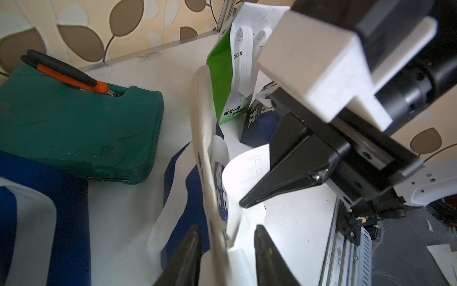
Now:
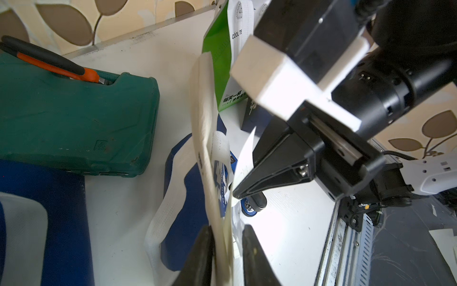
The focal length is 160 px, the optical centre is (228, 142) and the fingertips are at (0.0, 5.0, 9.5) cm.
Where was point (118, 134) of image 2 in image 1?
[124, 141]
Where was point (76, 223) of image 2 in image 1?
[79, 226]
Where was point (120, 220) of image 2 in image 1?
[120, 228]
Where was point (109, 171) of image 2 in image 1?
[113, 177]
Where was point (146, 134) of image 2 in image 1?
[150, 142]
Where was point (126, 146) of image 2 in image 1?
[130, 153]
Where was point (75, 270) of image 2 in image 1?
[76, 272]
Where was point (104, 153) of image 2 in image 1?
[109, 158]
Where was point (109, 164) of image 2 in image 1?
[114, 169]
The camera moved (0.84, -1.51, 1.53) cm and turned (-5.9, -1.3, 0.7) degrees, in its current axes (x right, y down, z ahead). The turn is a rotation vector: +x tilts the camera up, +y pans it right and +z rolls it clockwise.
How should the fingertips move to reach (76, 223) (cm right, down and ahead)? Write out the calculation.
Same point in image 1: (79, 226)
Lens distortion: small
Corrected for the turn = (79, 226) rotated by (5.9, 1.3, -0.7) degrees = (93, 206)
Disparity in x = 93 − 76 = 17 px
Pixels from centre = 93 − 228 = -135 px
Depth = (focal length × move right − pixels from centre × move ahead) ÷ disparity = (160 × 0.84 − (-135) × 1.53) ÷ 17 = (134.4 − (-206.55)) ÷ 17 = 340.95 ÷ 17 = 20.1 cm
Right of the camera ≈ -19.2 cm
Down from the camera ≈ 9.6 cm
From the fingertips = (right, down, depth) − fingertips = (-19.2, 9.6, 20.1) − (0.0, 5.0, 9.5) = (-19.2, 4.6, 10.6) cm
Would closing now pinch that exact spot? no
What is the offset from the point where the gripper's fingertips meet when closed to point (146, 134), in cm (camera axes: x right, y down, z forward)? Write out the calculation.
Same point in image 1: (150, 142)
Lens distortion: small
Corrected for the turn = (150, 142) rotated by (5.9, 1.3, -0.7) degrees = (154, 126)
Disparity in x = 154 − 146 = 8 px, too small to triangulate
Depth ≈ 28.5 cm
Right of the camera = (x − centre x) × depth ÷ focal length = (146 − 228) × 28.5 ÷ 160 = -14.6 cm
Down from the camera = (y − centre y) × depth ÷ focal length = (134 − 142) × 28.5 ÷ 160 = -1.4 cm
From the fingertips = (right, down, depth) − fingertips = (-14.6, -1.4, 28.5) − (0.0, 5.0, 9.5) = (-14.6, -6.4, 19.0) cm
Would closing now pinch that exact spot? no
